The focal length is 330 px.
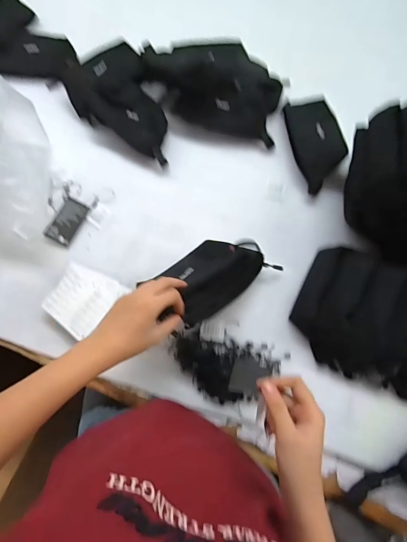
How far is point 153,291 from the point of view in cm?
43.6

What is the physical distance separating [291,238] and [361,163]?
6.66 inches

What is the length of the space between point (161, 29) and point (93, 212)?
1.043 meters

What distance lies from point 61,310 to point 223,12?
1385 mm

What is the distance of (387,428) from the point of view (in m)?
0.539

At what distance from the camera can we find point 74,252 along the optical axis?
61.9 cm

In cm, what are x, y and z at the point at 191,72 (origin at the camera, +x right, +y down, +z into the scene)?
(-2.3, -37.8, 63.3)

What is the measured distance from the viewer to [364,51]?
2.479 ft

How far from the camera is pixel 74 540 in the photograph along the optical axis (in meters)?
0.201

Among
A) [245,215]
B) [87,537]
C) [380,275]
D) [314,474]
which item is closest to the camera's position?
[87,537]

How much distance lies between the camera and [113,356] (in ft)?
1.285

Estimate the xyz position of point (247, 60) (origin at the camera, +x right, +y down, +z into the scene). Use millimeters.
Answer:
(92, -444, 702)

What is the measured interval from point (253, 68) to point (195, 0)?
2.940 feet

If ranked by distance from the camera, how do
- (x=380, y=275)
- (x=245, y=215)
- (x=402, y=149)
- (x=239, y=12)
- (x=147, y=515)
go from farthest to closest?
(x=239, y=12), (x=245, y=215), (x=380, y=275), (x=402, y=149), (x=147, y=515)

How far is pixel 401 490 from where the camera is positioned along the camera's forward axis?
510 millimetres

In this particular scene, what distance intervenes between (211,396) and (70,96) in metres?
0.637

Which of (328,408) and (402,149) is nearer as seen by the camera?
(402,149)

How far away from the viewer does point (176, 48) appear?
0.696 m

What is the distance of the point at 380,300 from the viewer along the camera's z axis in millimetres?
524

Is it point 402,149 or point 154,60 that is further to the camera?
point 154,60

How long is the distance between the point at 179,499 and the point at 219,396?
27.2cm

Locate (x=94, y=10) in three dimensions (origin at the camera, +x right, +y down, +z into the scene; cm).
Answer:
(-38.4, -91.5, 117.2)
